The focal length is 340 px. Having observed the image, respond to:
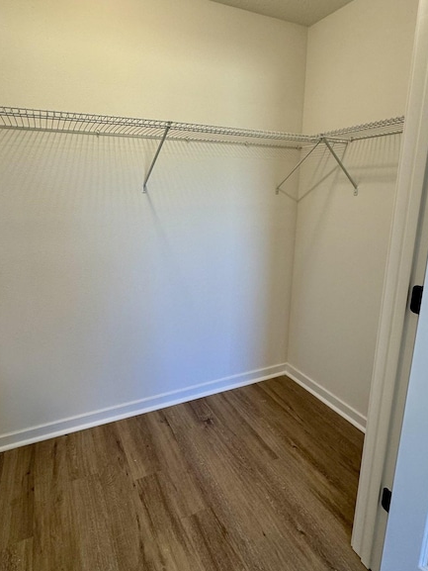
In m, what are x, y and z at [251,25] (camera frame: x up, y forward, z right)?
(1.60, 1.99, 0.23)

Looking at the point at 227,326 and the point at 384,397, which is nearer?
the point at 384,397

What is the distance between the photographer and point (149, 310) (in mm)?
2138

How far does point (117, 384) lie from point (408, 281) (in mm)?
1744

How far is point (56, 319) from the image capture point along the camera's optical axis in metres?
1.89

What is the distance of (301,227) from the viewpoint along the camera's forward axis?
2458mm

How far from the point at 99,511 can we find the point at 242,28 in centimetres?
271

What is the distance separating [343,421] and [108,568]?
5.06 ft

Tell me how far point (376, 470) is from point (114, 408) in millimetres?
1504

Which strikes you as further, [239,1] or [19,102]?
[239,1]

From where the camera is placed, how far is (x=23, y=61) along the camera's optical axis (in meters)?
1.54

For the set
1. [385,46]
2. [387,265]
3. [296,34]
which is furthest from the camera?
[296,34]

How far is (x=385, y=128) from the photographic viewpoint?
1.81 m

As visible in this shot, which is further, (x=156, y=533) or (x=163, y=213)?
(x=163, y=213)

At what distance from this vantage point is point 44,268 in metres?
1.81

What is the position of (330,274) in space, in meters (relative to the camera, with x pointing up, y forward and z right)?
(0.08, 2.28, 0.76)

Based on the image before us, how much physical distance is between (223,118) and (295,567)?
2.24 metres

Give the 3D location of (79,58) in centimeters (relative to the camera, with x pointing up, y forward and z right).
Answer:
(116, 163, -69)

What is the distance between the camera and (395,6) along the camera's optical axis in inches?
65.2

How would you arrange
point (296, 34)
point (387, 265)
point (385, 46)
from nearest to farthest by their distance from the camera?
point (387, 265)
point (385, 46)
point (296, 34)

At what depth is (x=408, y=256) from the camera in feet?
3.60

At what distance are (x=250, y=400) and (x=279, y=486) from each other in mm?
710

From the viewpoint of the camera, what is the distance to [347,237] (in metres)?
2.12
